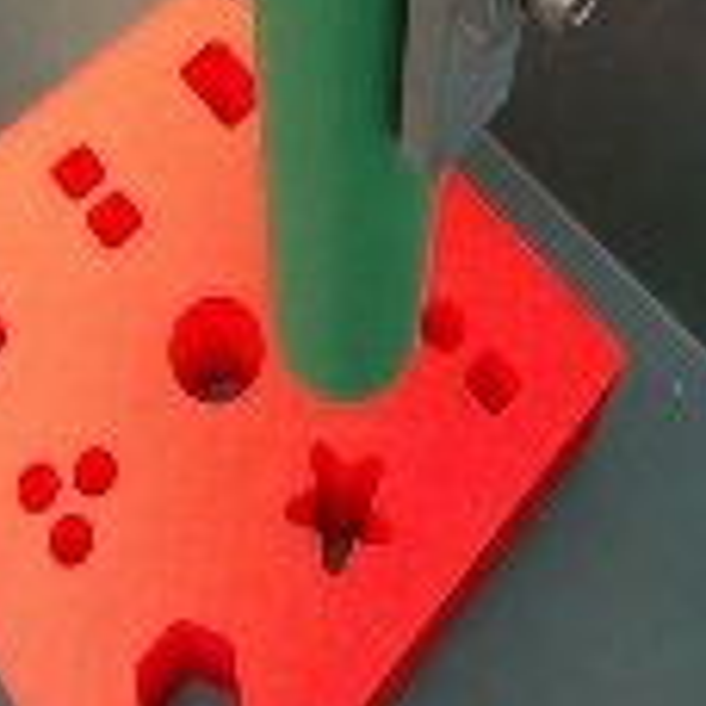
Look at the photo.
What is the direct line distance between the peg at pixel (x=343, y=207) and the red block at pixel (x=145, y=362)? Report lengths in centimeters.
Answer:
22.5 centimeters
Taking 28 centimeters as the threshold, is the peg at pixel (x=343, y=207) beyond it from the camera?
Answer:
no
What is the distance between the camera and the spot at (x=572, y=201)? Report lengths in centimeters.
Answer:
45.7 centimeters
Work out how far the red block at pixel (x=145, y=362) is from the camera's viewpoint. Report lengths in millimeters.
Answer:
359 millimeters
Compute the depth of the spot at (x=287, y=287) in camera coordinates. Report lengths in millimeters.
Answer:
171 millimeters
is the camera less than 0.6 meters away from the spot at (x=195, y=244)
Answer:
yes
